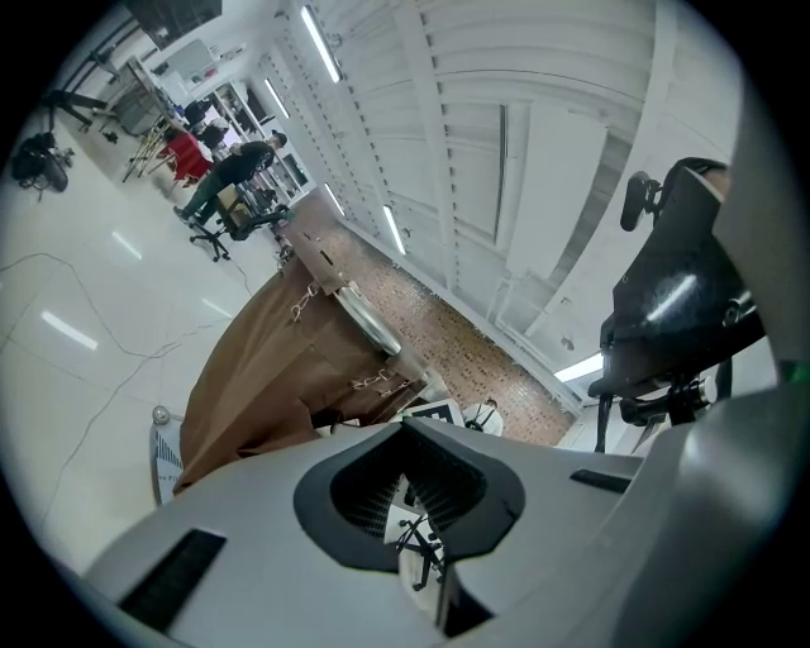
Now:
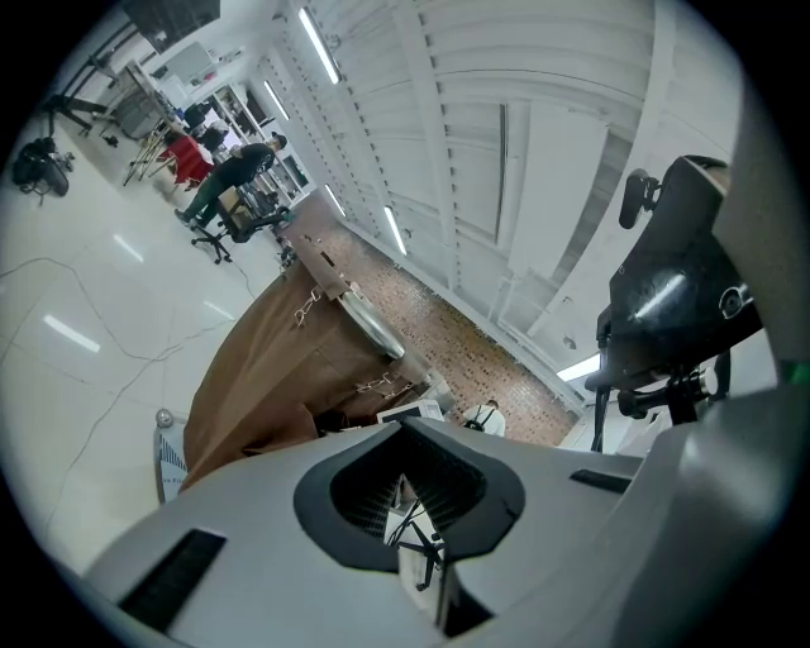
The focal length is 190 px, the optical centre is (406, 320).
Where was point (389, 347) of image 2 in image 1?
[385, 343]
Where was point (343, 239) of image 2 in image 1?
[342, 239]
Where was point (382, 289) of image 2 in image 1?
[381, 288]
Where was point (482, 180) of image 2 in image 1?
[482, 180]
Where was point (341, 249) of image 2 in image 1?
[339, 249]
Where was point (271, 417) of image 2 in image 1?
[266, 413]
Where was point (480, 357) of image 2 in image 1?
[478, 357]
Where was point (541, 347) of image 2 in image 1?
[538, 348]
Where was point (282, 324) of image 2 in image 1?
[279, 320]
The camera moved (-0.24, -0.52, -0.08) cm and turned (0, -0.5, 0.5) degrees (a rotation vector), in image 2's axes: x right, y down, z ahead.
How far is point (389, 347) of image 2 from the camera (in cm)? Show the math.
Same point in image 1: (385, 343)
Lens distortion: small
With the camera's turn undone = (385, 343) rotated by (0, 0.5, -0.5) degrees = (387, 343)
Parallax in y = 343 - 347 = -4 px, too small to triangulate
Depth ≈ 26.6 cm
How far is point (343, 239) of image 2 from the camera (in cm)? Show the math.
Same point in image 1: (342, 239)
Lens distortion: small
With the camera's turn undone = (342, 239) rotated by (0, 0.5, -0.5) degrees = (343, 240)
Parallax in y = 240 - 239 = 1 px, too small to triangulate
Depth ≈ 441.0 cm
